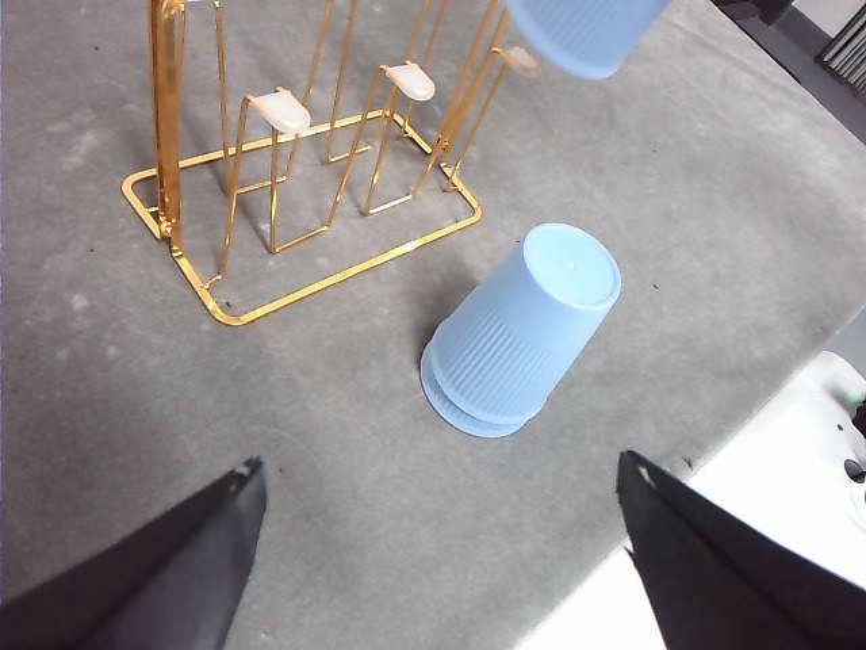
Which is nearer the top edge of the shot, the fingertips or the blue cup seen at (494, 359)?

the blue cup seen at (494, 359)

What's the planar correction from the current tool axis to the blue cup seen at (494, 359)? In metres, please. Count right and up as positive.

+0.027, -0.066

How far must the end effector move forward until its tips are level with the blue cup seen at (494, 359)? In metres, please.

0.207

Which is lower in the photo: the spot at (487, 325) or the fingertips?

the fingertips

